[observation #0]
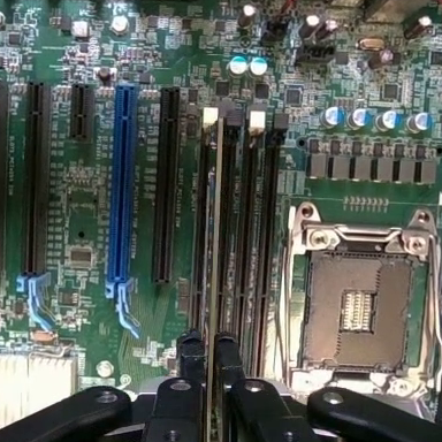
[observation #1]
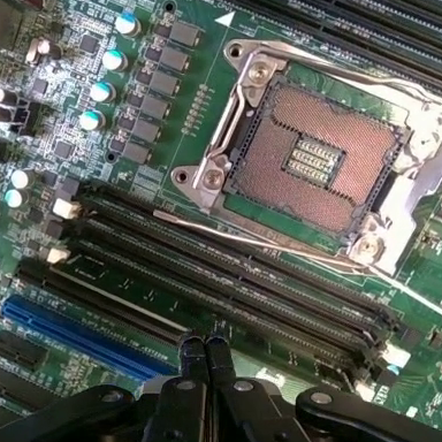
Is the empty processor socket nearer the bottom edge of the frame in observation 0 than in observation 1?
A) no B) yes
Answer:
B)
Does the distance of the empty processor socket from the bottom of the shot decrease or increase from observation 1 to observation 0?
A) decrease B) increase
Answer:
A)
